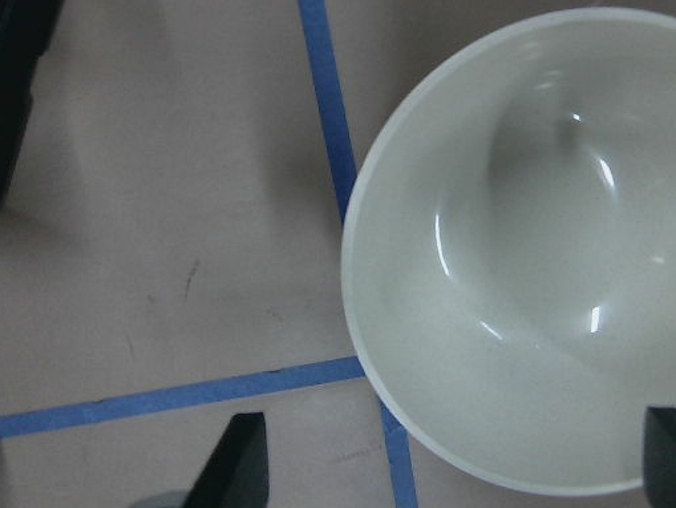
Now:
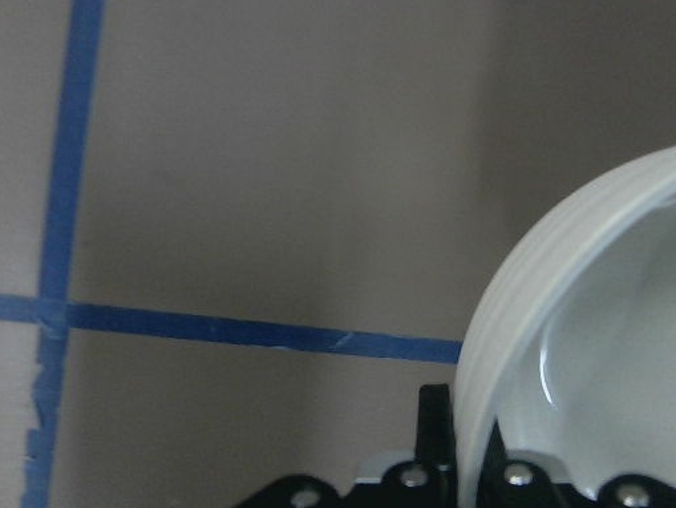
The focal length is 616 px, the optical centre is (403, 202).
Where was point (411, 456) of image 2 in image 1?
on the gripper
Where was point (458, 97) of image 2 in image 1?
out of view
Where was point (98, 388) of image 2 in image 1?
out of view
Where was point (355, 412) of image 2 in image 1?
out of view
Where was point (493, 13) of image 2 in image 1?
out of view
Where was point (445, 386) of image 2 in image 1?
on the gripper
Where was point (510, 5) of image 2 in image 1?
out of view
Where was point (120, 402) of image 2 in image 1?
out of view
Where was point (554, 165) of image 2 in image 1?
out of view
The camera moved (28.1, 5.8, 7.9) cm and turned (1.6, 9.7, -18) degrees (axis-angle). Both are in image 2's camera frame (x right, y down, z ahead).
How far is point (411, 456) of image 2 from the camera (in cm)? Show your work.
Match in image 1: it moves with the camera, so can't triangulate
Depth by eye ≈ 12.2 cm
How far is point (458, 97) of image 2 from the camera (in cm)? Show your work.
Match in image 1: out of view, so can't triangulate
Depth by eye ≈ 23.0 cm
